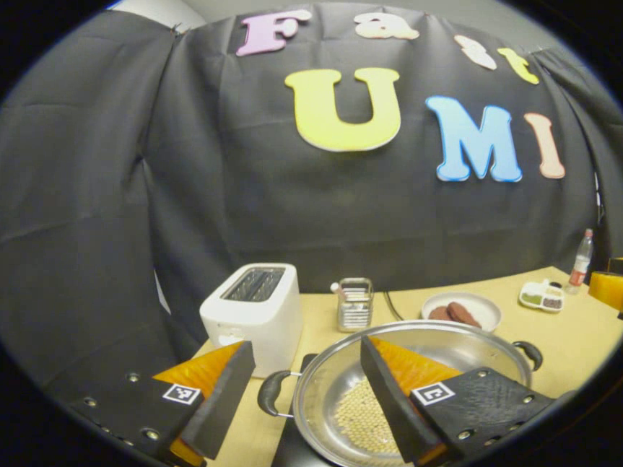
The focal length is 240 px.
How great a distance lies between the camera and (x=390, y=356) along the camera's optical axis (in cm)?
10.9

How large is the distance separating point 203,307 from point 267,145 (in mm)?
497

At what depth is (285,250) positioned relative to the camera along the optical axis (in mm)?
662

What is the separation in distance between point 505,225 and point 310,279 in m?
0.697

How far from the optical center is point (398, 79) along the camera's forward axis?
1.713ft

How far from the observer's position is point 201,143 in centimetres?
59.0

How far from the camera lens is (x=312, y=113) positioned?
56.4cm

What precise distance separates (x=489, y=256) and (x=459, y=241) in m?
0.160

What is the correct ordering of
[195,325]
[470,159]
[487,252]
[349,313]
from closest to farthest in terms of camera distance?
1. [349,313]
2. [470,159]
3. [487,252]
4. [195,325]

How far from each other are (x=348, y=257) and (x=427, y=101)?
1.965 ft

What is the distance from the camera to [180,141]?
58.3cm

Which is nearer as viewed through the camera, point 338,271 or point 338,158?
point 338,158

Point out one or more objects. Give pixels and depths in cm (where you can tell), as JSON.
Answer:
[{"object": "pot", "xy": [346, 403]}, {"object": "cooktop", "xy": [294, 461]}, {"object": "toaster", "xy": [253, 314], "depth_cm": 29.3}]

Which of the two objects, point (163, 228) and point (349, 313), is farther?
point (163, 228)

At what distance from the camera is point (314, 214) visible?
62.6 cm

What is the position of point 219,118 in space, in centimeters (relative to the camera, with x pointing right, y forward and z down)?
(-27.8, 58.2, -39.5)

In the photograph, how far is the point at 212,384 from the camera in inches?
3.09

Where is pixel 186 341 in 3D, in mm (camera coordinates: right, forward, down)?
(-461, 680, 461)
